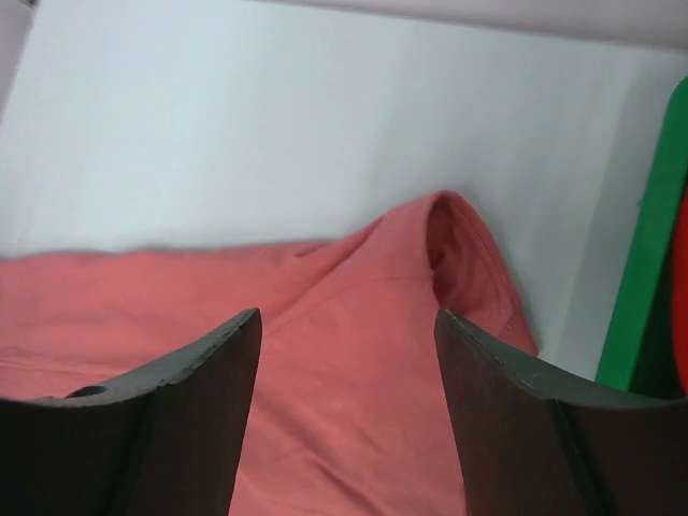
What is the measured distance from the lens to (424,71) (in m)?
0.301

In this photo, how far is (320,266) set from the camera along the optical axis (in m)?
0.306

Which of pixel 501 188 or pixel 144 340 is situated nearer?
pixel 501 188

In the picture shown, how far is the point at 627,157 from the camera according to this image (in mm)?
245

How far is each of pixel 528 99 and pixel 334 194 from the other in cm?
14.5

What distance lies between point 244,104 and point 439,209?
0.200 m

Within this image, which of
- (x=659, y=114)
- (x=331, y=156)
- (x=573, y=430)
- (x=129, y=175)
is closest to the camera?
(x=573, y=430)

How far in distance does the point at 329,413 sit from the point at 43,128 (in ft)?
1.503

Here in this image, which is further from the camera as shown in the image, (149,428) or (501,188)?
(501,188)

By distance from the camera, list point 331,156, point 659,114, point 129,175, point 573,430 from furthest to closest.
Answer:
point 129,175 → point 331,156 → point 659,114 → point 573,430

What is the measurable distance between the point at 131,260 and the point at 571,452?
0.406 meters

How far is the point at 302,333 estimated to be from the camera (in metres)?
0.310

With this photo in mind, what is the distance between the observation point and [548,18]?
0.853 feet

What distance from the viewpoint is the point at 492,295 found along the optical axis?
256mm

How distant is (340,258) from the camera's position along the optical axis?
0.987ft

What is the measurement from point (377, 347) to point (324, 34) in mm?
244

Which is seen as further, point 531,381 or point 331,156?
point 331,156

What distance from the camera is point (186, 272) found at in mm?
366

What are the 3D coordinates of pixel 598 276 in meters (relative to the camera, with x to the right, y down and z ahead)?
(0.149, 0.019, 0.245)

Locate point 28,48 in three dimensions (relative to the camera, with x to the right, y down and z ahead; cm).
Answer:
(-37.8, -23.2, 51.4)

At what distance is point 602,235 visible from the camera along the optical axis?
0.247m

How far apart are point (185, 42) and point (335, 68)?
167 millimetres

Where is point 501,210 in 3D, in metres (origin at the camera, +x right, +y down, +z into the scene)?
(0.100, -0.023, 0.271)
